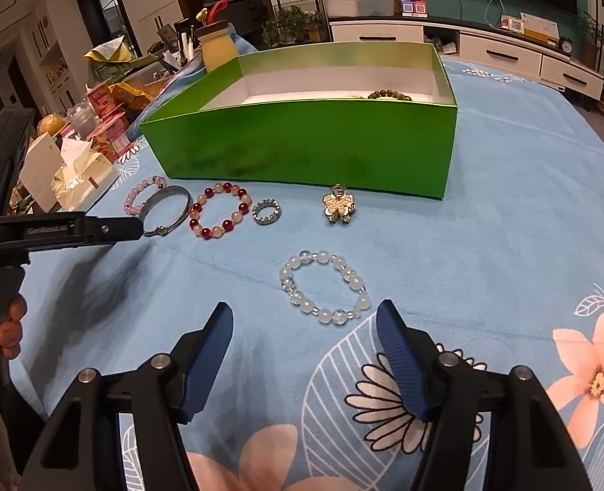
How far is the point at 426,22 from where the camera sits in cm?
112.0

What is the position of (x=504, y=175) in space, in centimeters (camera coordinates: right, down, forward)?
(17.4, -5.9, 18.4)

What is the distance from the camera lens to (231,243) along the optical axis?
194 millimetres

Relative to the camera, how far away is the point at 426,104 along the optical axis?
13.0 cm

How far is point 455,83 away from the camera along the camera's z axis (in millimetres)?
310

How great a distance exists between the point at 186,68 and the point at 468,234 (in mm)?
514

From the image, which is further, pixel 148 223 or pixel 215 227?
pixel 148 223

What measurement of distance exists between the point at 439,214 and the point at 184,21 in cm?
63.5

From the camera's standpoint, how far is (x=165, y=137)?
220 mm

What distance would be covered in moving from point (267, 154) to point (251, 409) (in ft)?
0.57

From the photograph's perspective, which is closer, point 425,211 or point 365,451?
point 365,451

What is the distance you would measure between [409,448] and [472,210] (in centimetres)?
15.8

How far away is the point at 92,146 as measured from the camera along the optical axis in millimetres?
325

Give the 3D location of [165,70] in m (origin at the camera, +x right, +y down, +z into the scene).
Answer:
(-0.293, -0.366, 0.442)

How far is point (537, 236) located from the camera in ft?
0.47

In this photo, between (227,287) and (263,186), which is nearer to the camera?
(227,287)

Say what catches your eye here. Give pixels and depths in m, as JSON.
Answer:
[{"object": "blue floral tablecloth", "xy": [510, 222], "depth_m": 0.155}, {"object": "green box", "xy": [301, 141], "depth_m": 0.183}]

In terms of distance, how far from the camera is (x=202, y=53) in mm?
404
